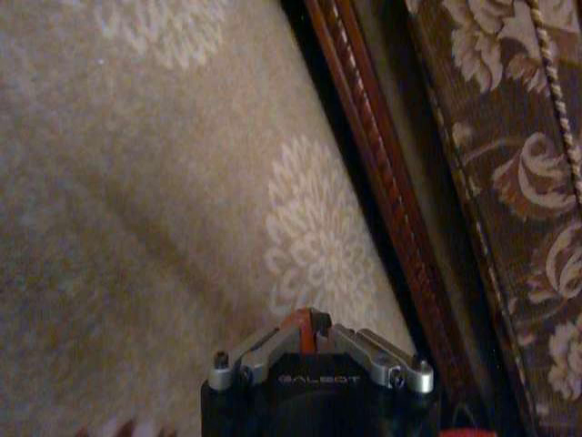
camera to the spot at (258, 209) distance pls
I need it in centimetres. Roughly is fine.
49
Measure how far the spot at (216, 186) and the spot at (566, 57) are from each other. I need it in centimetres. Roughly is fine.
56
If you measured from the camera, would the spot at (216, 186) or the spot at (280, 180) be closer?
spot at (216, 186)
I'd like the distance from the camera to the spot at (556, 217). I need it in centimetres. Roughly is fine.
54
Tell me how far into the scene the spot at (51, 314) sits, measured from the camera. I need it in centimetres. Roughly is fine.
25
From the camera, how far is the spot at (566, 57) (centimetres)? Roughly is fine.
46
